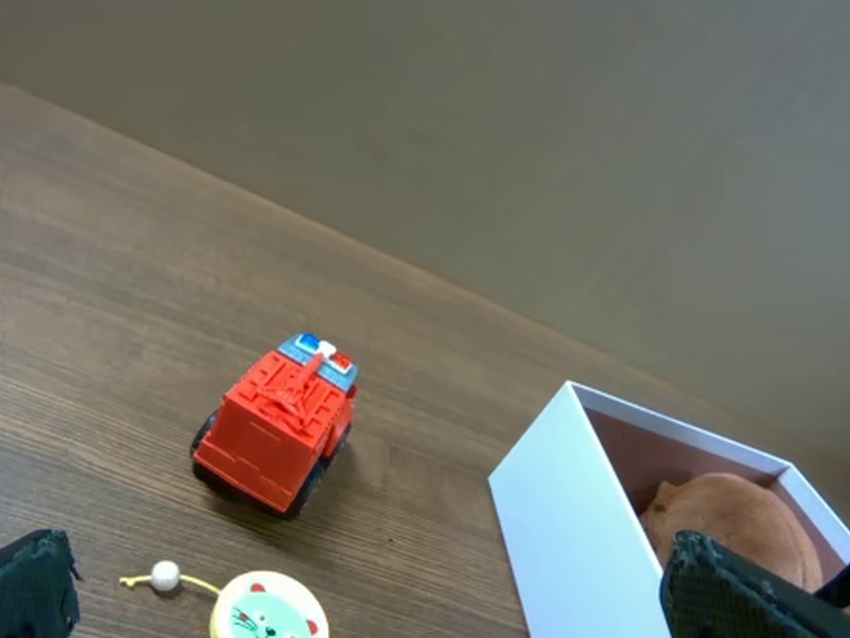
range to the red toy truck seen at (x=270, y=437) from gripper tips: 0.18 m
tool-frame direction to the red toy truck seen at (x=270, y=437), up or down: Down
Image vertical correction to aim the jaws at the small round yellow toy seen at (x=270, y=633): Down
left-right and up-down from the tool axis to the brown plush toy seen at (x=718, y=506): Right: 0.20 m / down: 0.17 m
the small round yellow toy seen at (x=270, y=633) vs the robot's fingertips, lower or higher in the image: Lower
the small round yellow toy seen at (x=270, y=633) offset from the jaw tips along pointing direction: 0.10 m
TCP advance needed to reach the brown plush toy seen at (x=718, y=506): 0.21 m
